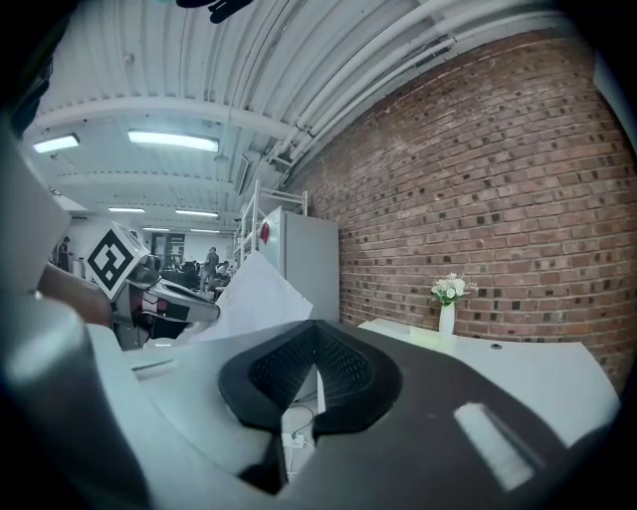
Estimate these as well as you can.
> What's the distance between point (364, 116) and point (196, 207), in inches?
About 197.3in
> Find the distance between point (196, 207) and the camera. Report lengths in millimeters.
About 3840mm
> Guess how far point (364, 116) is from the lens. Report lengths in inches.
About 44.4in
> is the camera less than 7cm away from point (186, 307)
Nope
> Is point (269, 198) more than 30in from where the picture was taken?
Yep
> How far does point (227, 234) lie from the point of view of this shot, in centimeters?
About 494.9cm
